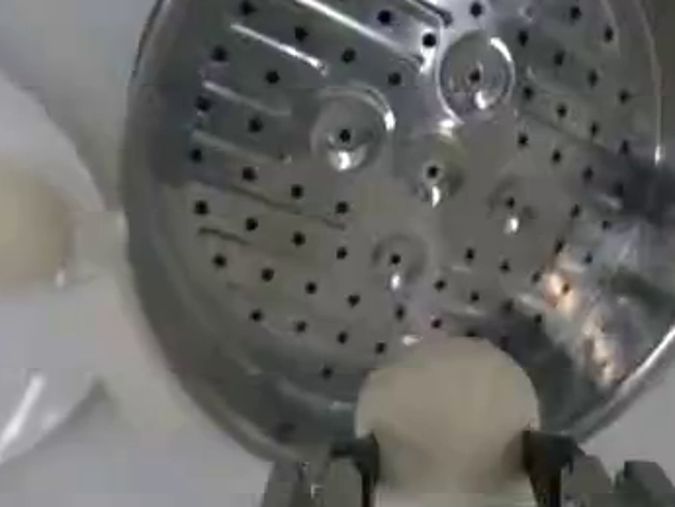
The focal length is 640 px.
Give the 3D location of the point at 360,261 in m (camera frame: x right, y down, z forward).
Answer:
(0.014, 0.005, 0.345)

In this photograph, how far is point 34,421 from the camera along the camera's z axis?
468 millimetres

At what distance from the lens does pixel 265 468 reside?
54.2 centimetres

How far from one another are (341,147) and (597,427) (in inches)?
7.77

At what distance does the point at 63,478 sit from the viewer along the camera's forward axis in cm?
50.1

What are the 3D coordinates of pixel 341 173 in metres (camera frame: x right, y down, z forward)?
(0.003, -0.040, 0.325)

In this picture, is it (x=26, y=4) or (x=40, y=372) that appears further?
(x=40, y=372)

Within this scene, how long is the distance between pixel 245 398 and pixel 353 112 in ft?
0.475

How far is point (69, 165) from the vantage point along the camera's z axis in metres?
0.413

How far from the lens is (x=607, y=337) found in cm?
34.4

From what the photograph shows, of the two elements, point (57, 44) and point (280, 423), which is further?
point (57, 44)

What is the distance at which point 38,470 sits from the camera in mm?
494

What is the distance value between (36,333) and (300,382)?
20.6 cm

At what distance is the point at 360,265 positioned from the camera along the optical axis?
13.61 inches

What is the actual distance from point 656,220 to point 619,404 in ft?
0.365

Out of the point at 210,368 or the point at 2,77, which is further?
the point at 2,77

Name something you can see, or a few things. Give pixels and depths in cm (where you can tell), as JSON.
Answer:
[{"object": "tray", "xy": [421, 165], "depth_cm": 33.2}, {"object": "baozi", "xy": [447, 415]}]

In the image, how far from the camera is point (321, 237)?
0.335m
